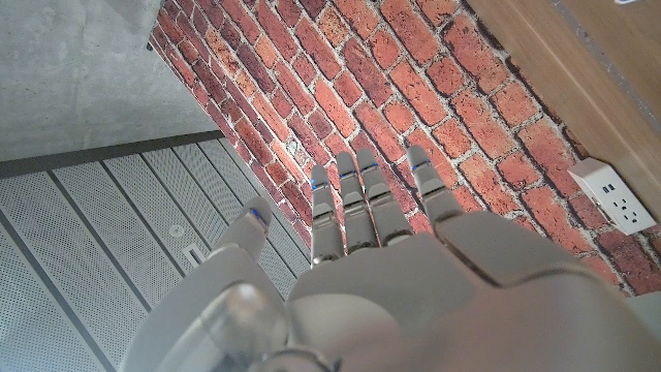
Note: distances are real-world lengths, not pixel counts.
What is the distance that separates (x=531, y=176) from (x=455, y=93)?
10.31 inches

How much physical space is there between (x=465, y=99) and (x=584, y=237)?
419 mm

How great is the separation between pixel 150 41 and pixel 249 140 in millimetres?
602

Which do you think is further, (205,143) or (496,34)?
(205,143)

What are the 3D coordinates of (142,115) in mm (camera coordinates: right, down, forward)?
(-1029, -394, 1293)

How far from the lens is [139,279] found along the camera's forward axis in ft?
3.624

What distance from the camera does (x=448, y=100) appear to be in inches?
23.09

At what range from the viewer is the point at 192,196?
149.3 cm

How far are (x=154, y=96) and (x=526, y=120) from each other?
5.278 ft

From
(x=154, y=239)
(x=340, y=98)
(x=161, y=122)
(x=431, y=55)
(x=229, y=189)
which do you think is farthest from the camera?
(x=229, y=189)

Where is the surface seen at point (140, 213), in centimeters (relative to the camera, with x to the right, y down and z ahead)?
(-99.9, 10.9, 124.8)

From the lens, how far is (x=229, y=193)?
66.95 inches

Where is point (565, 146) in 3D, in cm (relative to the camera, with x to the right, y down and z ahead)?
(54.7, -9.5, 52.3)

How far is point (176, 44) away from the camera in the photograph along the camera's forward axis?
0.919m

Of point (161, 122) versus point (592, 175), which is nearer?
point (592, 175)

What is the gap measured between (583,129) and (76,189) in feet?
6.016

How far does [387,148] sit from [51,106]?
136.4 cm

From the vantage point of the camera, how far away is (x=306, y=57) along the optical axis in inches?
27.81

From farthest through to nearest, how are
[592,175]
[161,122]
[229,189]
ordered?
[229,189]
[161,122]
[592,175]

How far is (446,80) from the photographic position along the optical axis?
0.575 metres

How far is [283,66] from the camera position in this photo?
0.749m

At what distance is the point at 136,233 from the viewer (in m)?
1.190

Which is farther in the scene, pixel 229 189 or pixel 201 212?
pixel 229 189
